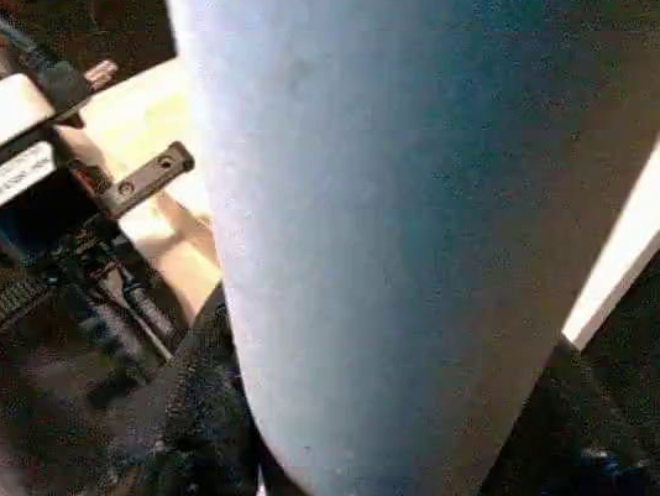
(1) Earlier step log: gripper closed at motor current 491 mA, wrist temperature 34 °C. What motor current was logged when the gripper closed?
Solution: 491 mA
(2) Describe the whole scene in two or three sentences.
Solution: A smooth blue-grey object that narrows toward the bottom takes up most of the view, bright on its left side and shading to brown on the right. On the left there is black hardware with a labelled box and a bar with screws or holes, in front of a brightly lit pale surface. The lower corners are dark, and a pale strip shows at the right edge.
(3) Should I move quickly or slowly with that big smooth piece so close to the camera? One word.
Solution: Slowly
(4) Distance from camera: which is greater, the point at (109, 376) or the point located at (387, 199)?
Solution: The point at (109, 376).
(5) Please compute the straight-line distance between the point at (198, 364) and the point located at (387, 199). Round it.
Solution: 0.05 meters.
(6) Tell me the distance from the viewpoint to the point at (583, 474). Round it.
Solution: 0.07 meters.
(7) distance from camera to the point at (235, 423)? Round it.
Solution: 0.08 meters.
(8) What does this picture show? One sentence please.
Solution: A large, smooth, pale blue-grey tapered object fills the middle of a close-up view, with dark hardware to its left and dark material below.
